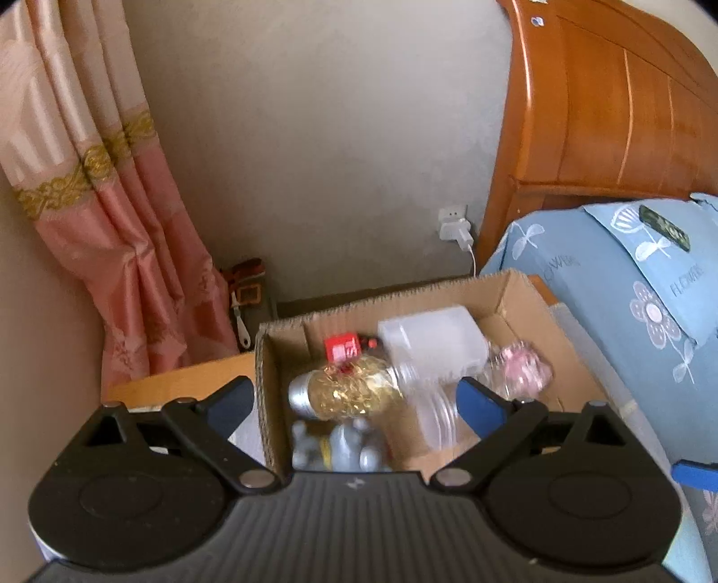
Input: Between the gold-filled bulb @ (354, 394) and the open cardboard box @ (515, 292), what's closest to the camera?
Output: The gold-filled bulb.
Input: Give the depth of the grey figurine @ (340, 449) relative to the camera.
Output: 211 millimeters.
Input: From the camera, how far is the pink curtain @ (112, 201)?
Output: 352 millimeters.
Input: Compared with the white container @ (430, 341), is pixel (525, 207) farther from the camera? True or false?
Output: True.
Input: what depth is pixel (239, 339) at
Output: 724 millimeters.
